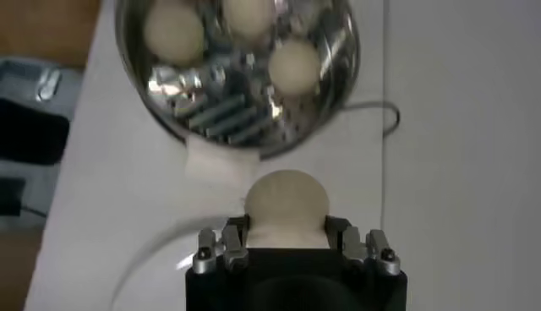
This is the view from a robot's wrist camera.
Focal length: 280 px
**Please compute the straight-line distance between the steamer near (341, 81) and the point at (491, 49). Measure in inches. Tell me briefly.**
Close to 24.1 inches.

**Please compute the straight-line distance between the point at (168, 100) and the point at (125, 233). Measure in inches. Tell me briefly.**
Close to 9.7 inches.

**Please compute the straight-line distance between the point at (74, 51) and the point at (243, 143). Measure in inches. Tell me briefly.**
Close to 49.5 inches.

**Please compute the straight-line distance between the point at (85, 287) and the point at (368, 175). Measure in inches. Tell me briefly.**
Close to 21.1 inches.

